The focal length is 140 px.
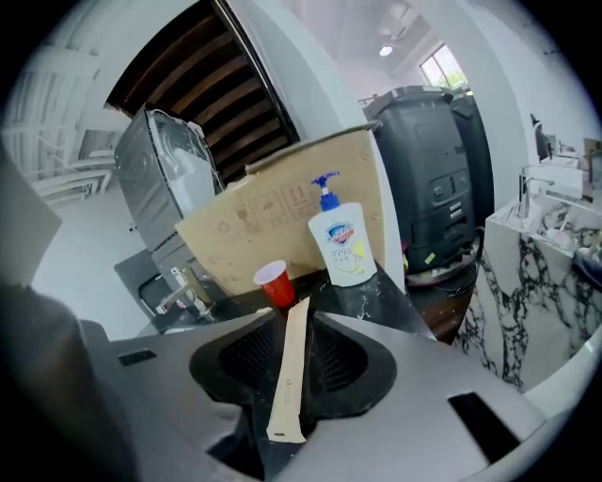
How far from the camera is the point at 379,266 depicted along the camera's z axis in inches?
10.17

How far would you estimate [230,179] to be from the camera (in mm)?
1985

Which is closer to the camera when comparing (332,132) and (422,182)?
(332,132)

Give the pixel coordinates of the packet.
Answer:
[290,377]

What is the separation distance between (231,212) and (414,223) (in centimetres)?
76.0

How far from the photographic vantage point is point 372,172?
236 mm

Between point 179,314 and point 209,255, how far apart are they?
0.353m

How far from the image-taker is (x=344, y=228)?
21.2cm

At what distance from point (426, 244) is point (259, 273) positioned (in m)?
0.778

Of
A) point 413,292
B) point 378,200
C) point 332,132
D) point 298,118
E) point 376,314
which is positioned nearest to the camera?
point 376,314

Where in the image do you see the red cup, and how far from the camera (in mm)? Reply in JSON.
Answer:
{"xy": [275, 283], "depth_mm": 253}

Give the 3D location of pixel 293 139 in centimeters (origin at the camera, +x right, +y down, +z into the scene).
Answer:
(-8.5, -135.4, 166.4)

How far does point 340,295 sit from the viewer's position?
24.5 centimetres

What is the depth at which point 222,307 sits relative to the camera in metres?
0.377

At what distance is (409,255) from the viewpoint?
2.118 feet

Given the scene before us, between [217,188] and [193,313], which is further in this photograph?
[217,188]

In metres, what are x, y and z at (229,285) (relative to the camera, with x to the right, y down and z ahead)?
(-0.215, 0.137, 0.399)

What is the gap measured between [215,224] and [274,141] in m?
1.913

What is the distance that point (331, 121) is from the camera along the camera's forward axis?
1.455 feet
